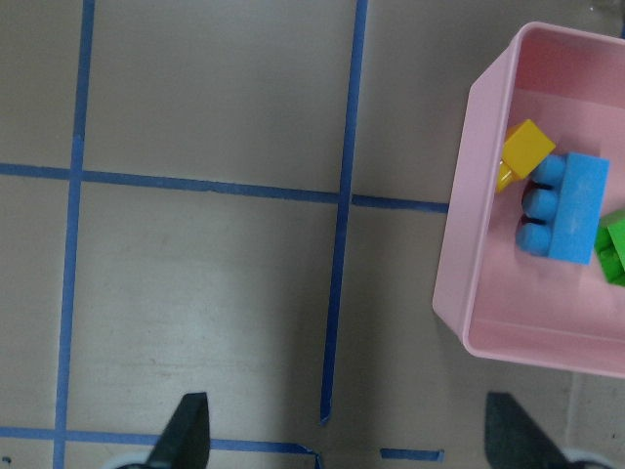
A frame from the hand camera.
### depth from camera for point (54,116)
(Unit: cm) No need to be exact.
43

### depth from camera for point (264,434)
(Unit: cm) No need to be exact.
45

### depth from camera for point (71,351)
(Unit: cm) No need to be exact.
44

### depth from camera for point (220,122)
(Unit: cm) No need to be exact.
44

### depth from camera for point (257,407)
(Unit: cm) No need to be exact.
45

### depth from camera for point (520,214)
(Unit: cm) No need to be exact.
45

